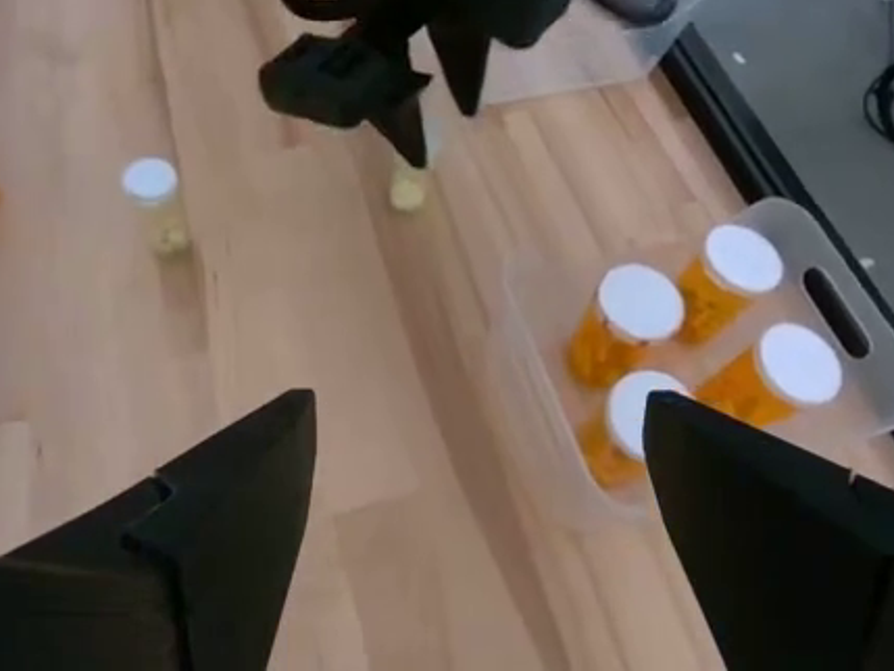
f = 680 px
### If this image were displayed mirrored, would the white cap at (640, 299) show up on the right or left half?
left

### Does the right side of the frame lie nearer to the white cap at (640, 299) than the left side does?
yes

